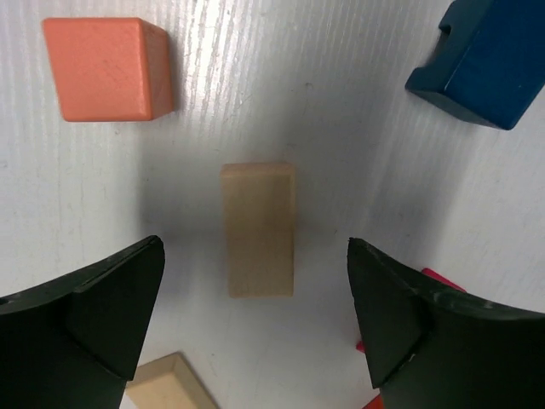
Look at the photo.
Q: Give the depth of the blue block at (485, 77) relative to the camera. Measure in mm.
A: 104 mm from the camera.
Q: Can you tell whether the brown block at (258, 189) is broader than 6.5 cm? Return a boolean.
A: false
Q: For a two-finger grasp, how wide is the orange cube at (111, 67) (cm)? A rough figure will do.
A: About 4 cm, judging by the image.
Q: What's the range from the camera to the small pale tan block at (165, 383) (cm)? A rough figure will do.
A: It's about 17 cm away.
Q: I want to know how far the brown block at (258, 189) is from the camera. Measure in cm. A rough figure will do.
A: 13 cm.
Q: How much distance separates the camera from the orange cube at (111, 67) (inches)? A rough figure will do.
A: Around 4 in.
